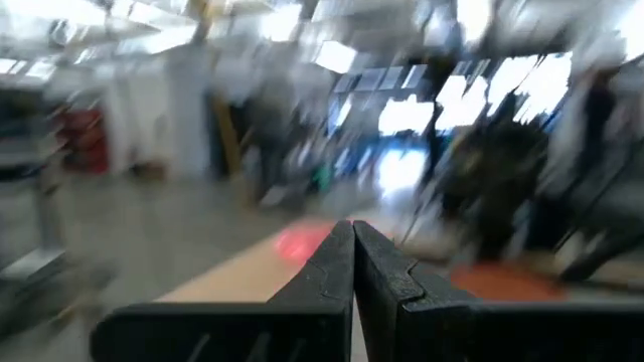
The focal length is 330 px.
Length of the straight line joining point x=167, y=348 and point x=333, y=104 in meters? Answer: 4.54
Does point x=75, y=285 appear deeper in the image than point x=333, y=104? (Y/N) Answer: N
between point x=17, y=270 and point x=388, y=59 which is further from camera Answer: point x=388, y=59
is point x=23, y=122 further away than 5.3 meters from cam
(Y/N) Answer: N
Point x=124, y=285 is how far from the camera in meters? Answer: 2.32
